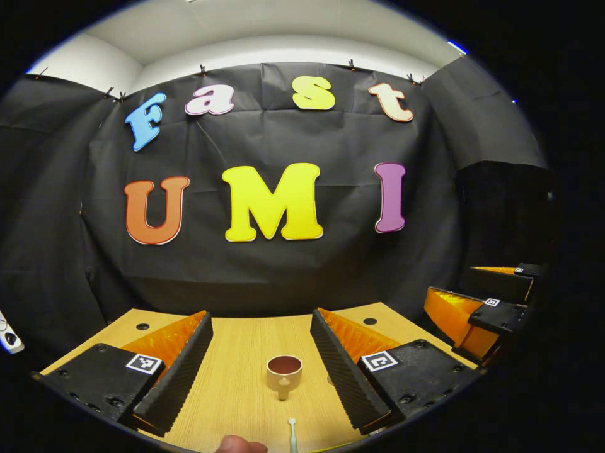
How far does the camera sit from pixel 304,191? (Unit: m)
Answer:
0.690 m
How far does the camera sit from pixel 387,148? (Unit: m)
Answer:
0.725 m
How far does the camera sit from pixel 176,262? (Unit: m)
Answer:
0.600 m
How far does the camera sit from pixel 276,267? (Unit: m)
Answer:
0.679 m
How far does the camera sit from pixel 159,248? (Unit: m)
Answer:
0.583 m
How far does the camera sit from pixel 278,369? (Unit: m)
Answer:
0.303 m
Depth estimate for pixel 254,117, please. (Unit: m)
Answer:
0.643 m
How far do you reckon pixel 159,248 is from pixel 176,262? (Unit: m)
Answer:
0.090 m
